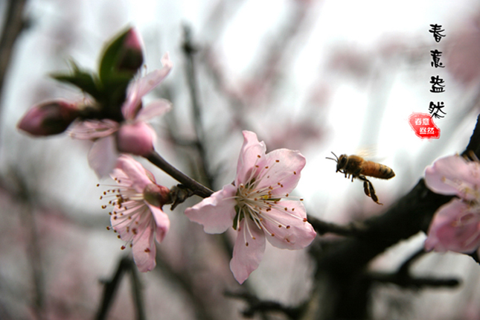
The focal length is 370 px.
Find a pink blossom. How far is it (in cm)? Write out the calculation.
Pixel: (258, 205)
Endpoints: (236, 278), (274, 150)
Apparent size = sqrt((274 - 236)**2 + (278 - 150)**2) = 134 px
Real size ~ 3.0 cm
Distance = focal length * real size / apparent size = 370 * 3.0 / 134 = 8.3 cm
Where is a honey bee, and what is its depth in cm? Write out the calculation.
Pixel: (362, 171)
Endpoints: (327, 157), (391, 178)
Apparent size = sqrt((391 - 327)**2 + (178 - 157)**2) = 67 px
Real size ~ 1.3 cm
Distance = focal length * real size / apparent size = 370 * 1.3 / 67 = 7.2 cm
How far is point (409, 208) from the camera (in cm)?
8.3
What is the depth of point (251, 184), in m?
0.09
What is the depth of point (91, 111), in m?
0.06
